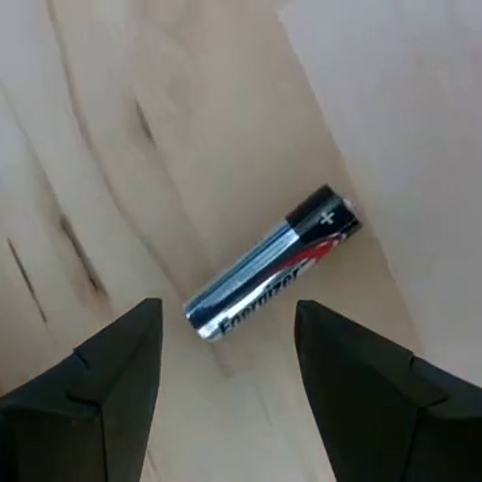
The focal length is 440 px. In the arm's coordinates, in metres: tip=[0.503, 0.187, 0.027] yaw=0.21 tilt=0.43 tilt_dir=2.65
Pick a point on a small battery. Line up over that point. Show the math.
Small battery: at (322, 222)
Spot straight below the gripper: (238, 317)
Offset right in the image: about 0.021 m
Offset up in the image: about 0.025 m
Image right, in the arm's axes = (cos(yaw), sin(yaw)) = (cos(0.21), sin(0.21)) = (0.978, 0.208)
Image up, in the arm's axes = (-sin(yaw), cos(yaw)) = (-0.208, 0.978)
Move = offset right * image right + offset up * image up = 0.021 * (0.978, 0.208) + 0.025 * (-0.208, 0.978) = (0.015, 0.029) m
Goal = tip + move = (0.503, 0.187) + (0.015, 0.029) = (0.518, 0.216) m
Length of the move = sqrt(0.015^2 + 0.029^2) = 0.033 m
Already lined up (within 0.02 m)? 0.033 >= 0.02, so no
